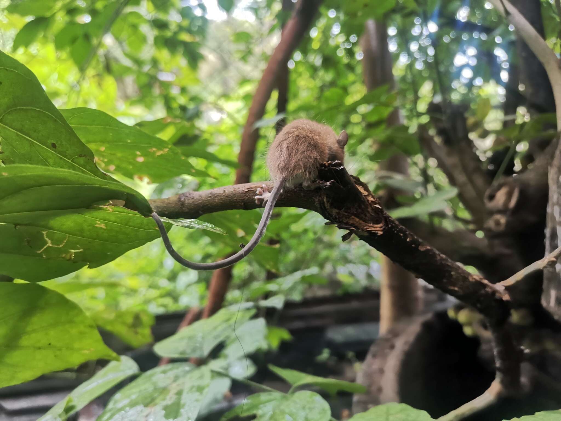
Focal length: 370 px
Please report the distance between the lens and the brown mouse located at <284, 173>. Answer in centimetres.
19.9 centimetres
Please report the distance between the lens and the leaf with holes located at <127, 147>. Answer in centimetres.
25.2 centimetres
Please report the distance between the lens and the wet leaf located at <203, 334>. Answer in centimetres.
33.8 centimetres
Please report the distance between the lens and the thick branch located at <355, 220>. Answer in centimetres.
19.7 centimetres
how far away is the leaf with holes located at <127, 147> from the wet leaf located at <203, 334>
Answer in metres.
0.181 metres
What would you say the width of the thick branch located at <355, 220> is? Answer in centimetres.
2.4 centimetres
